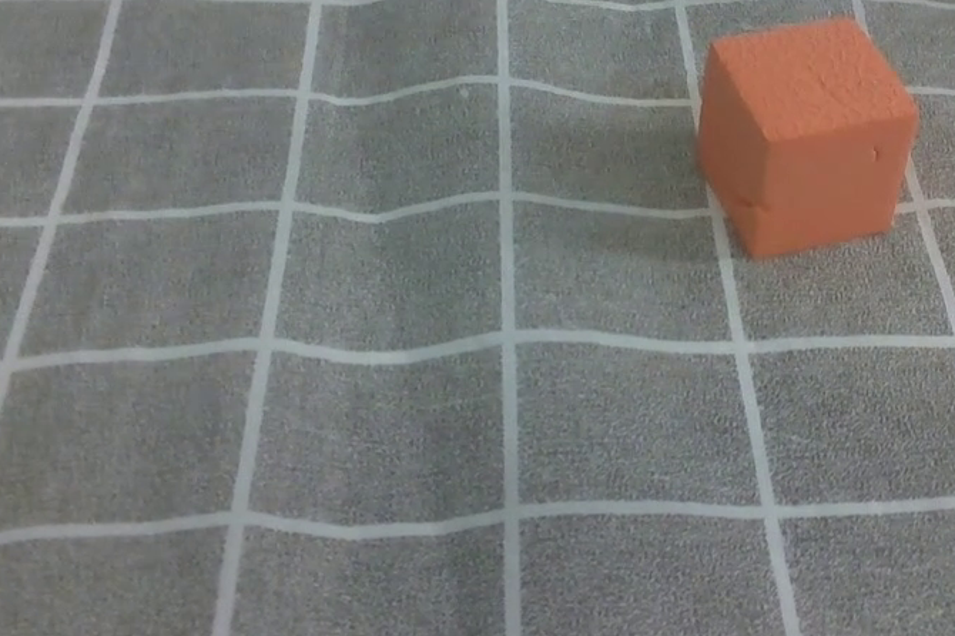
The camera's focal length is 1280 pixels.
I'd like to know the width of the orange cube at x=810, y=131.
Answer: 53 mm
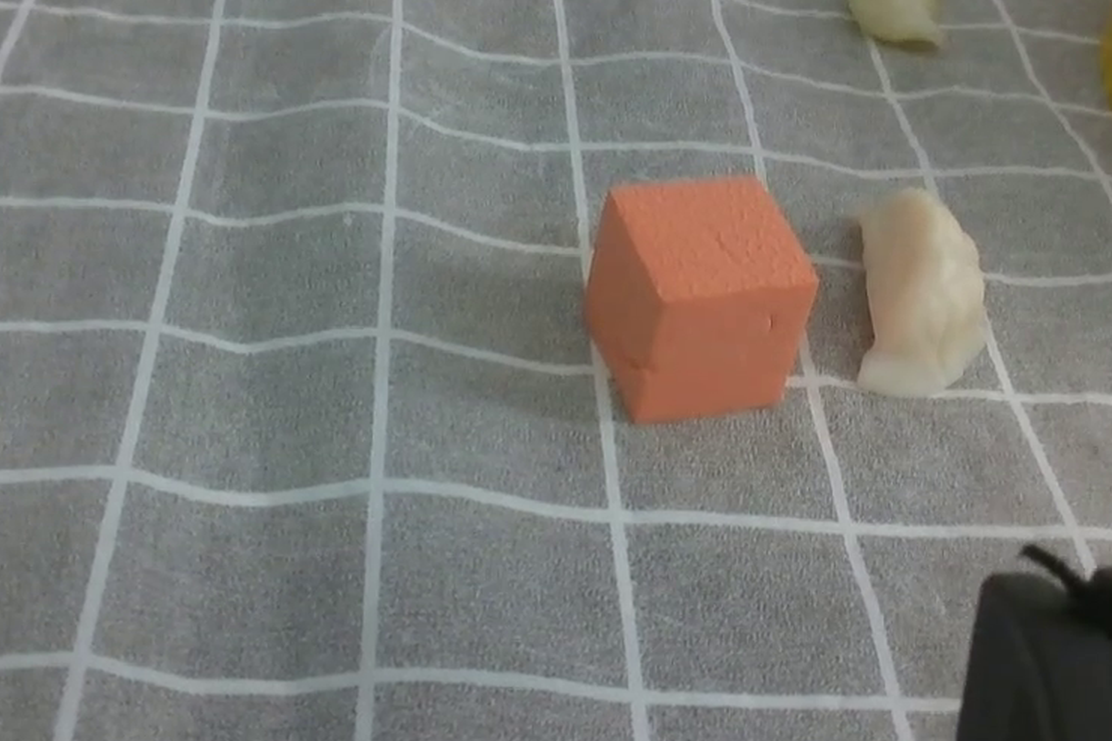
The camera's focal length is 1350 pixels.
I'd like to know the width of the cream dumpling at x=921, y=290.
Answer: 27 mm
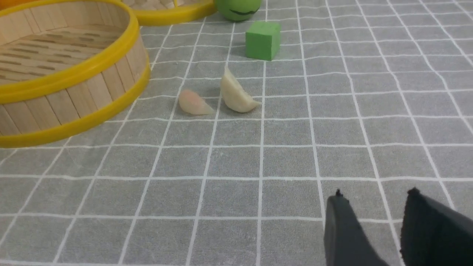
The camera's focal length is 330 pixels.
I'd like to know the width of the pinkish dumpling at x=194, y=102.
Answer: 22 mm
